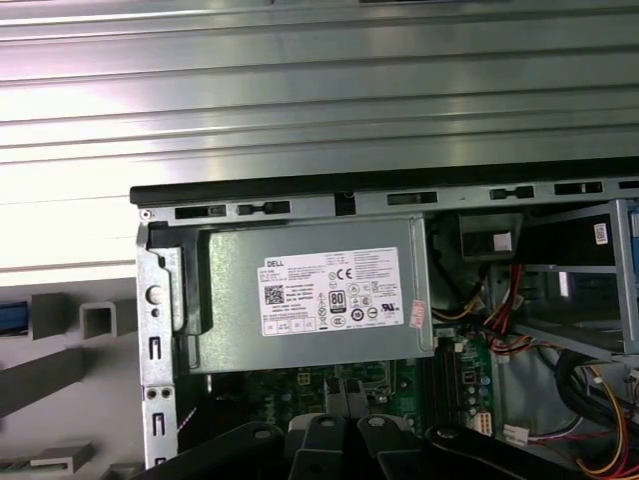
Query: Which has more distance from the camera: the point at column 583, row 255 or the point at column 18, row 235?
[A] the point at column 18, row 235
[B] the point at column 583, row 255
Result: [A] the point at column 18, row 235
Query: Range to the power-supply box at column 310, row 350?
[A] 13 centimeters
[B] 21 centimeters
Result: [B] 21 centimeters
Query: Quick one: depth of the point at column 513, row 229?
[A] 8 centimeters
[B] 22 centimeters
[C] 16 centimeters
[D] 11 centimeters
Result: [B] 22 centimeters
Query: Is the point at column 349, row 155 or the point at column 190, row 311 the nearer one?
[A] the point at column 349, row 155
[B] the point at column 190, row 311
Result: [B] the point at column 190, row 311
